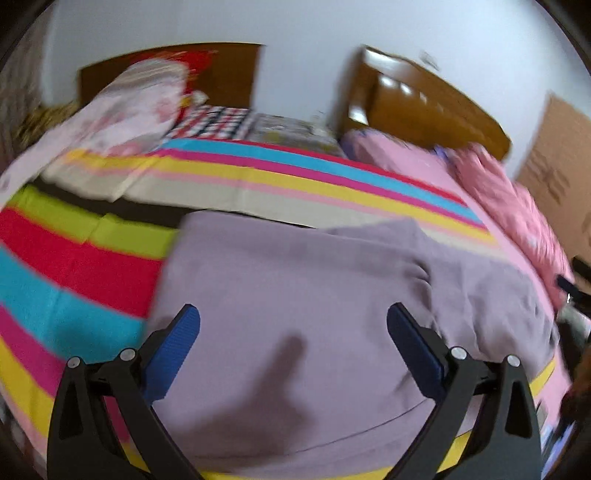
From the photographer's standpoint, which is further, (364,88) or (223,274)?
(364,88)

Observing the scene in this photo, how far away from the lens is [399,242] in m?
0.30

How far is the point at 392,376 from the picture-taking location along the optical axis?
15.3 cm

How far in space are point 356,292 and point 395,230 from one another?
161 mm

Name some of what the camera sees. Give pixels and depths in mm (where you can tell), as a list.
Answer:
- bunched pink blanket [517,210]
- striped sheet [85,258]
- dark wooden headboard [229,73]: 1109 mm
- checked pillow [214,123]: 1018 mm
- pale floral quilt [129,106]: 728 mm
- pink sheet [414,166]: 971 mm

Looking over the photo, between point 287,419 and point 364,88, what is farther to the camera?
point 364,88

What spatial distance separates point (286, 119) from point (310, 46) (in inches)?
21.31

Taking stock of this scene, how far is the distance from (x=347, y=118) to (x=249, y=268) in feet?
4.64

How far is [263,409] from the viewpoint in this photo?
4.85 inches

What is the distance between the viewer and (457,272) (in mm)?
218

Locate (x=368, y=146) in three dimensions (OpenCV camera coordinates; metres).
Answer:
(0.385, -0.502, 1.075)

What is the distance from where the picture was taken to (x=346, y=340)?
17.0 cm

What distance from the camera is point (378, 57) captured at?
1.01m

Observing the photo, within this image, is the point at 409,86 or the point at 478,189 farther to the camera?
the point at 409,86

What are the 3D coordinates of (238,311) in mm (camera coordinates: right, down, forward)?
(-43, 53, 168)

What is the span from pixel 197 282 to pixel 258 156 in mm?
309

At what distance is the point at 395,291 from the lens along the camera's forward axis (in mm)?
203

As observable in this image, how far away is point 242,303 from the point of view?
6.77 inches
